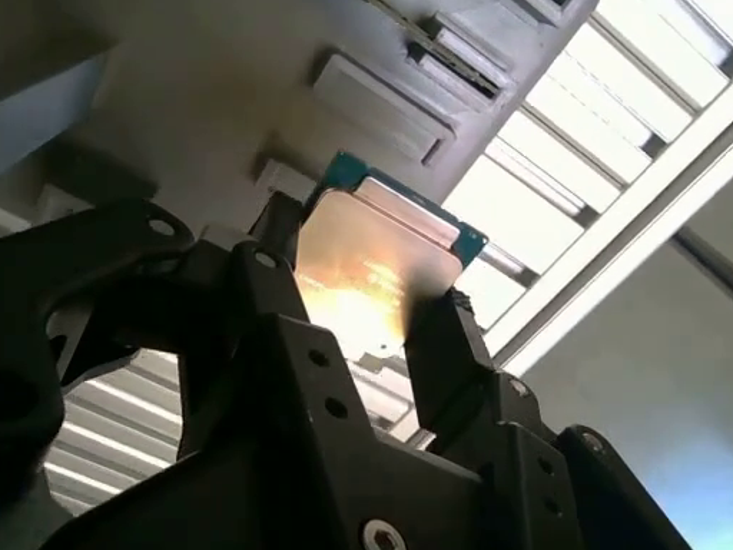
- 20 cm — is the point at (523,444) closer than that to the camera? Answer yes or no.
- Yes.
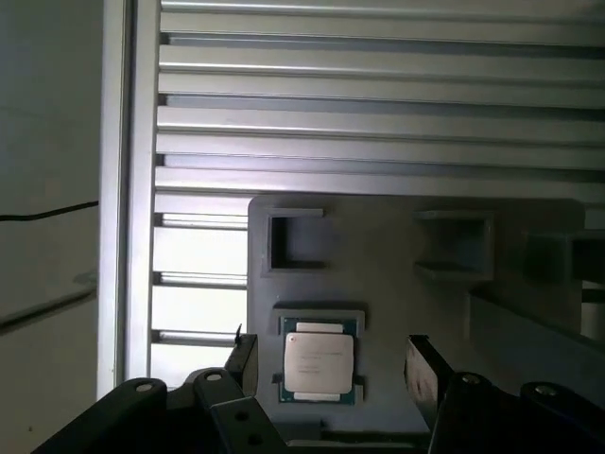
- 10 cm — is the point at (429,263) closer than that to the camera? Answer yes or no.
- No.
